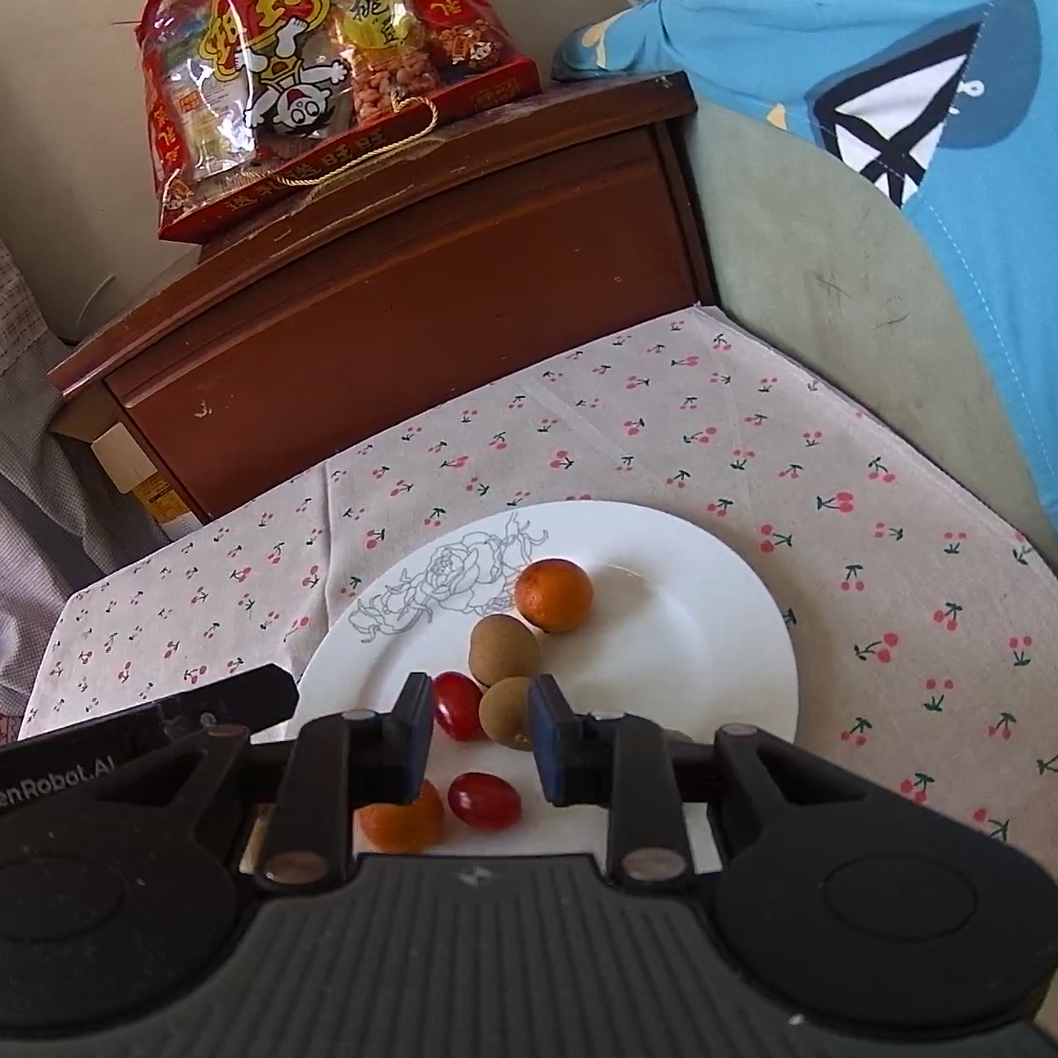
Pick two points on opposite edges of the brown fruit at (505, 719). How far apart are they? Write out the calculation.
Real span ≈ 2.4 cm
Opposite edges: (505, 678), (505, 745)
Apparent span = 745 − 678 = 67 px
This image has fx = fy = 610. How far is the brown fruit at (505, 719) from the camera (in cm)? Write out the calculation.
Distance = focal length × real span / apparent span = 610 × 2.4 / 67 = 21.9 cm
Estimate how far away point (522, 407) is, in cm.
37.7
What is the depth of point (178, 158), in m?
0.46
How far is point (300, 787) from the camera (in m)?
0.07
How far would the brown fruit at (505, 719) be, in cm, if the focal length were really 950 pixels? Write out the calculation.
Distance = focal length × real span / apparent span = 950 × 2.4 / 67 = 34.0 cm
